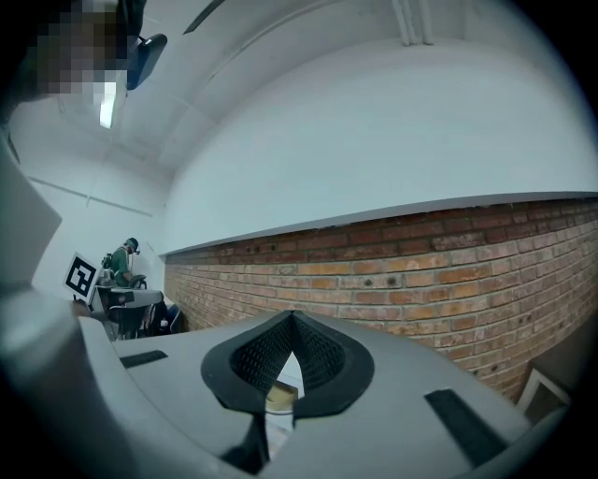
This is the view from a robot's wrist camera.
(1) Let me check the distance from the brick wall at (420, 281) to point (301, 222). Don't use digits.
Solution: Four hundred ninety-eight millimetres.
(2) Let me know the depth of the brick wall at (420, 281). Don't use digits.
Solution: Four hundred nine millimetres.
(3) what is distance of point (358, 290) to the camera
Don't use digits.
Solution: Five hundred sixteen millimetres.
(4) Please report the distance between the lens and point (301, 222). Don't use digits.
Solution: Five hundred thirty millimetres.
